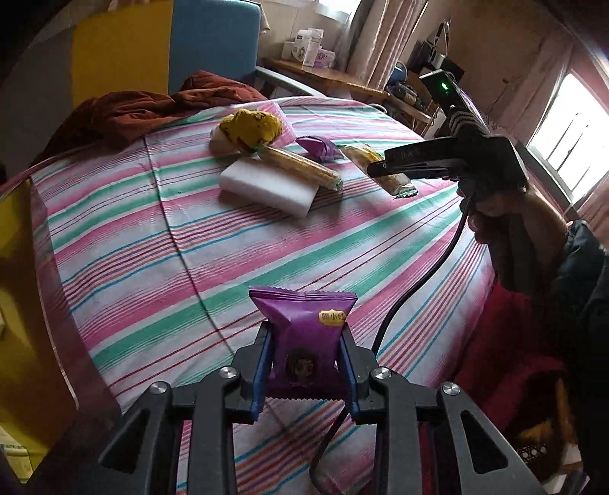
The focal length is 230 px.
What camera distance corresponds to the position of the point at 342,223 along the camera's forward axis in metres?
0.242

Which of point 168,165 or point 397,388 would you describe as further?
point 168,165

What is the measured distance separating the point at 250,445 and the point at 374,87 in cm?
178.7

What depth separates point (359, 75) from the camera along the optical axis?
110.3 cm

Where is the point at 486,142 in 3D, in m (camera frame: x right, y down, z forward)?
(0.141, -0.096, 0.119)

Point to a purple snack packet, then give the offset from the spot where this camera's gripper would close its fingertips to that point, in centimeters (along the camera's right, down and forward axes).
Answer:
(305, 328), offset (0.1, -0.7, -2.7)

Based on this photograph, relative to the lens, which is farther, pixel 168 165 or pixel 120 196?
pixel 168 165

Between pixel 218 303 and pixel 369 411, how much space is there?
124 mm

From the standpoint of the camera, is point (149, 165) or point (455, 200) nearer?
point (149, 165)

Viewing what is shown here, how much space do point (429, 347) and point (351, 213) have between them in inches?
6.52

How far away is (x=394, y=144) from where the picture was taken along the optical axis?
463 mm

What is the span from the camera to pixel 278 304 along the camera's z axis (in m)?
0.112

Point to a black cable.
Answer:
(411, 289)

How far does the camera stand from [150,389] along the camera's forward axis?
0.062 metres

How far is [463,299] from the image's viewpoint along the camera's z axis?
227 mm

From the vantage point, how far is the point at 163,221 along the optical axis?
7.20 inches

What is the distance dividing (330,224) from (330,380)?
0.167m

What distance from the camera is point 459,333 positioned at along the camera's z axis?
0.199 metres

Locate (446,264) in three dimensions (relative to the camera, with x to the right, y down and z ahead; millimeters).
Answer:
(178, -2, 252)

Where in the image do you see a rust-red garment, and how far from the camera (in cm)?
(152, 107), 24.7 cm
